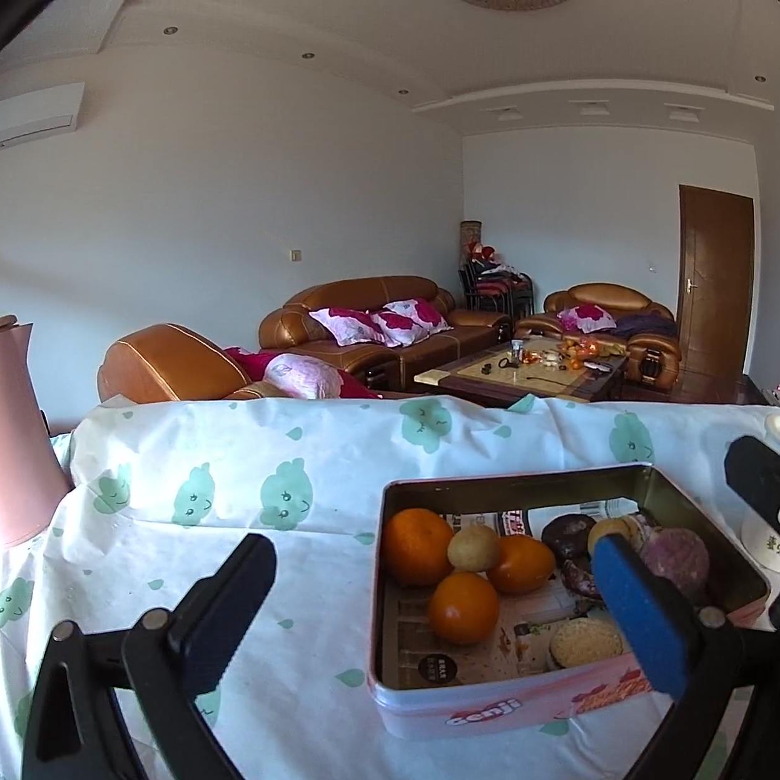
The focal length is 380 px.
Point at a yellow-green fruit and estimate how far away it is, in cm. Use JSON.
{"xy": [473, 548], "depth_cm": 19.3}
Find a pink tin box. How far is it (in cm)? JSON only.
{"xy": [518, 670], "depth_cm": 15.8}
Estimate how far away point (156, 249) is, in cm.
168.2
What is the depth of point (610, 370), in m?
1.844
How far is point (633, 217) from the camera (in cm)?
328.2
